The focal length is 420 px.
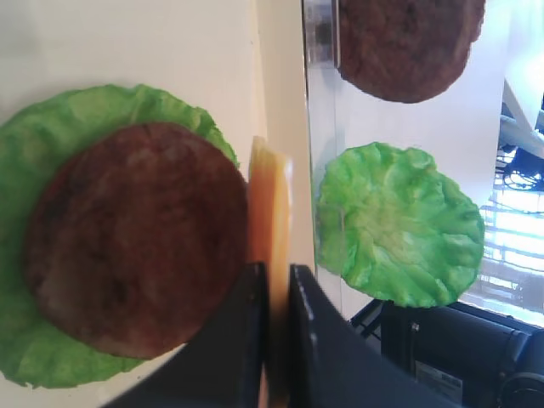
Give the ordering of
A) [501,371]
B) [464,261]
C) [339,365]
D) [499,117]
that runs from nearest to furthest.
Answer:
[339,365], [464,261], [501,371], [499,117]

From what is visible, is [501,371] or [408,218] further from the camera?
[501,371]

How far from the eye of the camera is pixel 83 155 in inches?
5.48

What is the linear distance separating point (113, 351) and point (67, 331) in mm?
18

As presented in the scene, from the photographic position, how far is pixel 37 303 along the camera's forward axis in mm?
137

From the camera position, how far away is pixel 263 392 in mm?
97

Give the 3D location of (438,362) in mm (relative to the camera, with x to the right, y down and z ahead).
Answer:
(170, 183, 433)

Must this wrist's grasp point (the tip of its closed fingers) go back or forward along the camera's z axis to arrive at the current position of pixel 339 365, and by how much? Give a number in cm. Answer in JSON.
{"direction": "back", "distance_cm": 5.1}

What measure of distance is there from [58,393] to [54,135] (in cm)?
11.5

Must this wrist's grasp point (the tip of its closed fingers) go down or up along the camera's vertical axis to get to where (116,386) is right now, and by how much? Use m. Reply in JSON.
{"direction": "down", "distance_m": 0.068}

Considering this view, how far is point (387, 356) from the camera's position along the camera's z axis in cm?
46.7

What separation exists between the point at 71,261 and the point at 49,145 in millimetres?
40

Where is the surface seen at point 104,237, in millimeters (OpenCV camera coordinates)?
(-56, 18, 140)

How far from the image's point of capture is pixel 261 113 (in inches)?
9.42

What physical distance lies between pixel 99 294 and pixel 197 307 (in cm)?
4.2

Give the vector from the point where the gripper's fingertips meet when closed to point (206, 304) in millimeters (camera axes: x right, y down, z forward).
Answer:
(-29, 22, 52)

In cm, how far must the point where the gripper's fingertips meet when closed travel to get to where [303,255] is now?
14.7

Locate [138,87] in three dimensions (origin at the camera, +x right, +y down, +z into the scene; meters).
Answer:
(-0.051, -0.037, 0.159)

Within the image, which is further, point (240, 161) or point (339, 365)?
point (240, 161)

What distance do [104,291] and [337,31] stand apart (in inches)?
7.14

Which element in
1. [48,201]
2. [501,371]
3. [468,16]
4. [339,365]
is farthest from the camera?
[501,371]

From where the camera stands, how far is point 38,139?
0.139m

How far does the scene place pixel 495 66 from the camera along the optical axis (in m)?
0.526

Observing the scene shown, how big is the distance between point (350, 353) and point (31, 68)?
0.147 meters

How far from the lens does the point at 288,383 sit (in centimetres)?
9.3

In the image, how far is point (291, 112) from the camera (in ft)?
0.778
